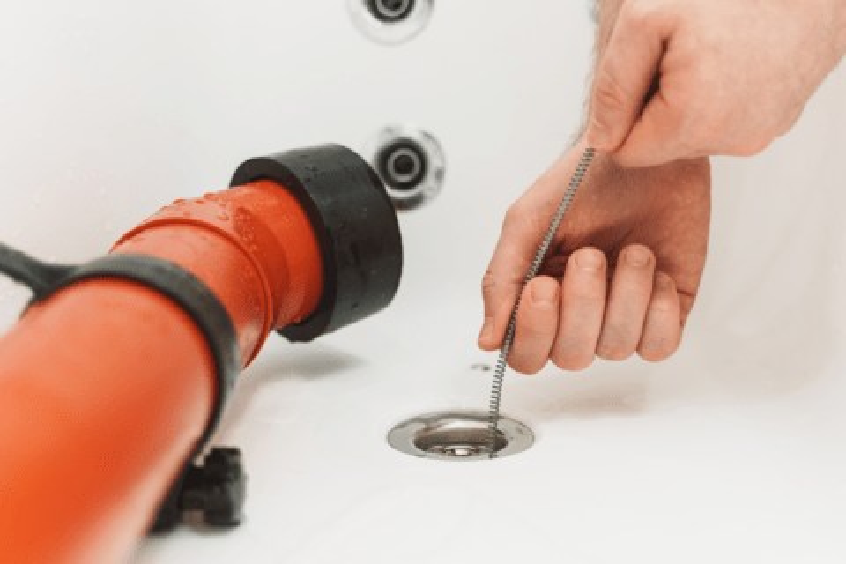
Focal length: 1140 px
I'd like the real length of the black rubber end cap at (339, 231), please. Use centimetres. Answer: 8.6 cm.
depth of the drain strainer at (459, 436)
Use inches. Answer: 21.2 in.
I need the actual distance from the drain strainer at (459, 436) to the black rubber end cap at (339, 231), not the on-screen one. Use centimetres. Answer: 11.2 cm.
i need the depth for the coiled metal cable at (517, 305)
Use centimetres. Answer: 54.8 cm.
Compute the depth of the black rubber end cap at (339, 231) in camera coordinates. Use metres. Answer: 0.537 m.
